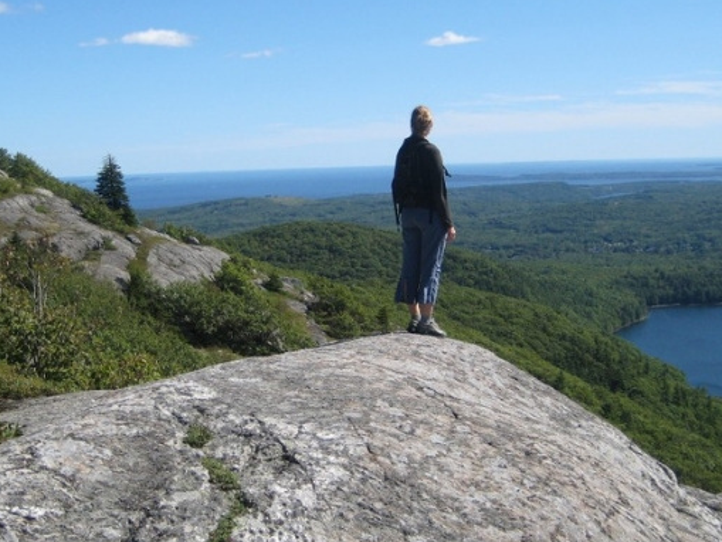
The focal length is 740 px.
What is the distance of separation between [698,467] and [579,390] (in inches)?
495

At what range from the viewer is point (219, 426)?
5.73 metres

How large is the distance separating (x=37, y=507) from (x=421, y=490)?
8.69 feet

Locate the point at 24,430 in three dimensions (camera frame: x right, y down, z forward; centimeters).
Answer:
(-303, 144, 646)

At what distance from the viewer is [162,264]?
3581cm

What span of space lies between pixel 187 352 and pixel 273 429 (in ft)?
69.9

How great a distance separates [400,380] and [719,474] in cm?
5577

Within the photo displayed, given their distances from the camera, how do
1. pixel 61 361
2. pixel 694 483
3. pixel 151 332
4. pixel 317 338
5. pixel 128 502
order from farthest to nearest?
pixel 694 483 > pixel 317 338 > pixel 151 332 > pixel 61 361 > pixel 128 502

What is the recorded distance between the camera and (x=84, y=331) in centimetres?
1357

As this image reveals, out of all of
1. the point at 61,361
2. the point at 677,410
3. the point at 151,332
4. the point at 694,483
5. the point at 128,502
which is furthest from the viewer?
the point at 677,410

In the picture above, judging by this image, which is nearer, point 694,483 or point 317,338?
point 317,338

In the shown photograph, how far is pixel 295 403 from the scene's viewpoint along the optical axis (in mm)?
6368

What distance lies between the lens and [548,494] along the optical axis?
5955 mm

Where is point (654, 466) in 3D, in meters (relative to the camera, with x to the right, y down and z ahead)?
(3.21, 2.14, 8.30)

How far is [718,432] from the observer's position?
75.1 meters

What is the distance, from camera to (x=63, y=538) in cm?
432

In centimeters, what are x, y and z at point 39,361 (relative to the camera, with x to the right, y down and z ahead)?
(-506, 142, 1131)

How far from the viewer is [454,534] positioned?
5.11 metres

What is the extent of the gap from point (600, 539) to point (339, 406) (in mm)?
2292

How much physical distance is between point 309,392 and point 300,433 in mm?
981

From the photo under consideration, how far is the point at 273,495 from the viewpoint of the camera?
495 centimetres

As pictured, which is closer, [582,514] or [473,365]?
[582,514]
